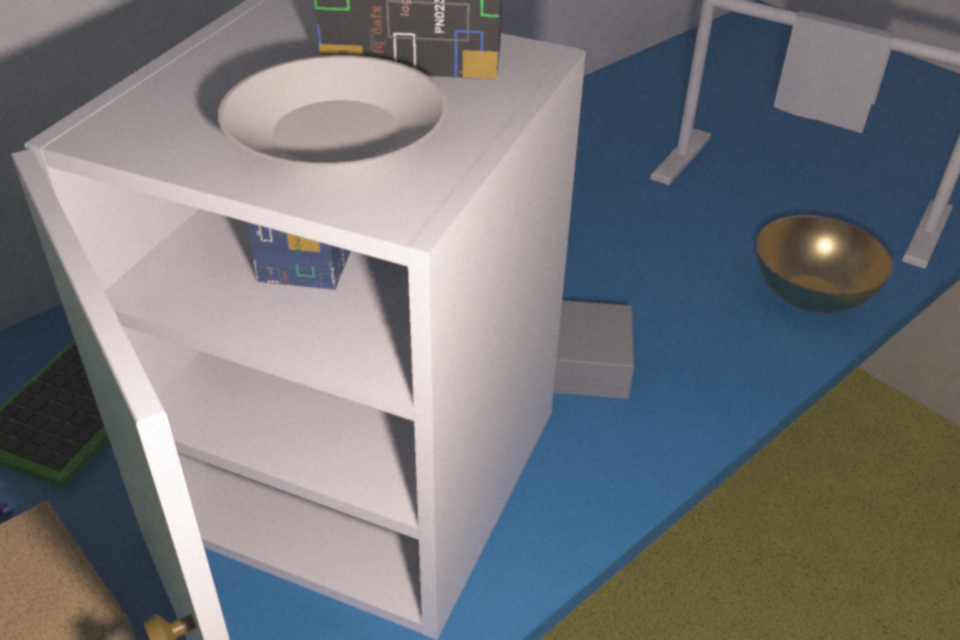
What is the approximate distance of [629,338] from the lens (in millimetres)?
1070

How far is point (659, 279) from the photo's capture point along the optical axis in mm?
1234

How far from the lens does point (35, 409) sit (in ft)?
3.340

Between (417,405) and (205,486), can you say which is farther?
(205,486)

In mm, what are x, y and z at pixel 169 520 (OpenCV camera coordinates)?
(-165, 106, 509)

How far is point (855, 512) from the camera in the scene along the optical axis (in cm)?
183.8

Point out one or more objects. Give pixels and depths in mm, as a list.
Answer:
- bowl (822, 263): 1244 mm
- box (594, 350): 1054 mm

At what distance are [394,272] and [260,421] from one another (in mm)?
184

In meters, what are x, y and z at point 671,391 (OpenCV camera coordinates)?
(0.215, 0.080, 1.079)

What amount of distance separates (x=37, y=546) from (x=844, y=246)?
0.987 metres

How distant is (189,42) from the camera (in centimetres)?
77.5

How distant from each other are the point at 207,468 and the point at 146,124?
409 mm

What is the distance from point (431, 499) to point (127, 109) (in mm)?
360

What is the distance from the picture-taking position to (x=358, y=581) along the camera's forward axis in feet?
2.846

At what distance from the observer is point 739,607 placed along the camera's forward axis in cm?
167.5

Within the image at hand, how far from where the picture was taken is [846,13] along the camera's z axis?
180.7cm

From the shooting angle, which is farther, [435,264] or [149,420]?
[435,264]

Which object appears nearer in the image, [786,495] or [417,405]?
[417,405]
